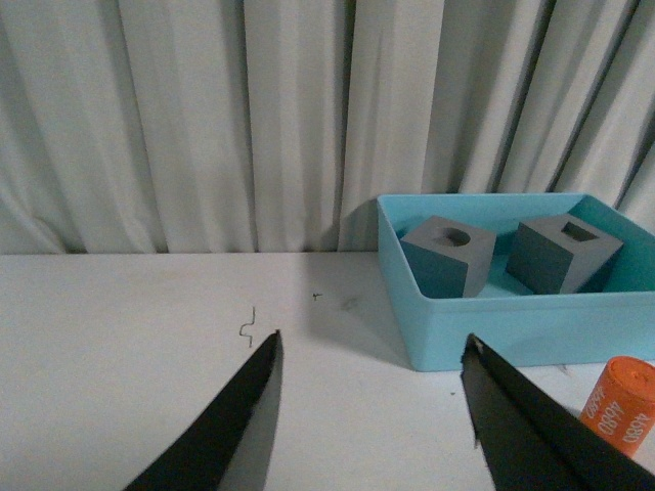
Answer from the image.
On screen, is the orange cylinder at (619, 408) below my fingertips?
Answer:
yes
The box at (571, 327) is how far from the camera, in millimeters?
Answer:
404 millimeters
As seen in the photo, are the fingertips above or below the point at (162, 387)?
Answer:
above
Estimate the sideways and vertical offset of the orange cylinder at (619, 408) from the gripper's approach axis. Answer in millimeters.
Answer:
right by 226 millimeters and down by 202 millimeters
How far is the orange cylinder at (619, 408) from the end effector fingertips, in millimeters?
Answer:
334 millimeters
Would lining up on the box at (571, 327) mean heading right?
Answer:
yes
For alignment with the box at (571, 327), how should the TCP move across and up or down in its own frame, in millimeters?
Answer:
right by 235 millimeters and down by 198 millimeters
